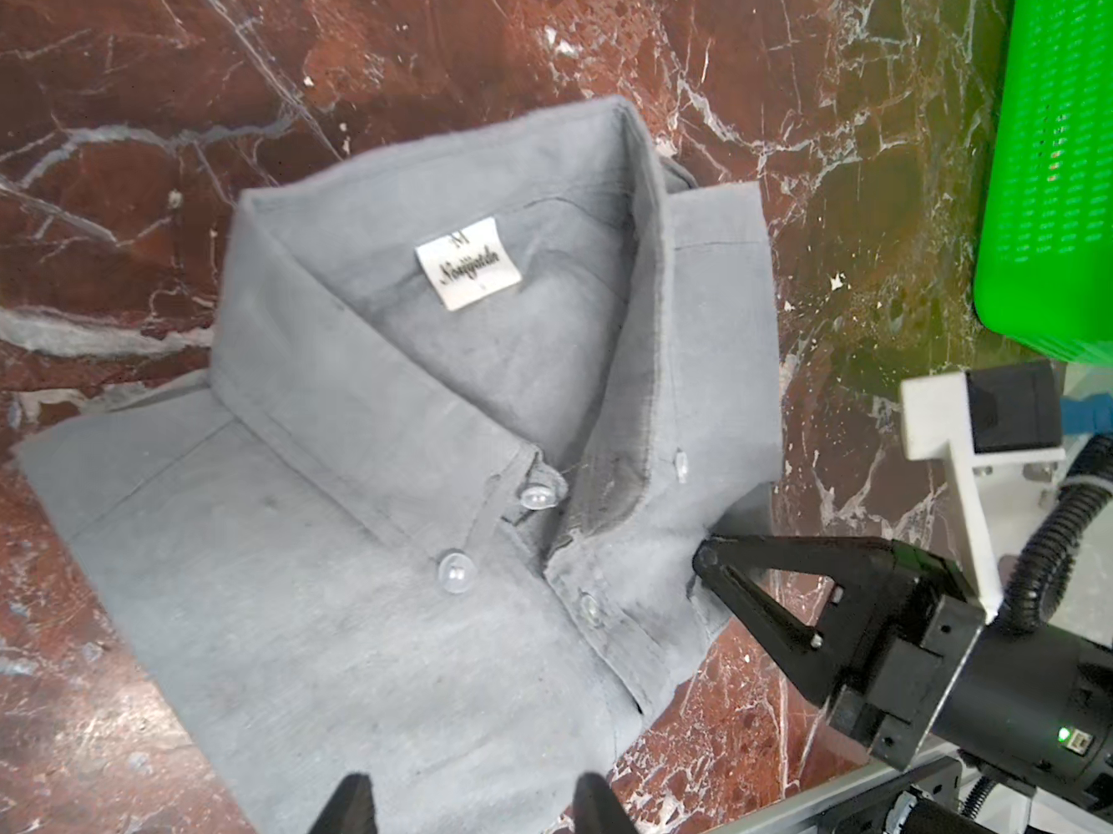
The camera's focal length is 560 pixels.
If you push the plain light grey cloth shirt at column 264, row 507 toward the centre of the photo, on which side of it are you, left or right?
Options: right | left

left

If arms enter from the left and right edges of the photo and the nearer arm always does the grasp, should the right arm take the plain light grey cloth shirt at column 264, row 507?
Options: no | yes

no

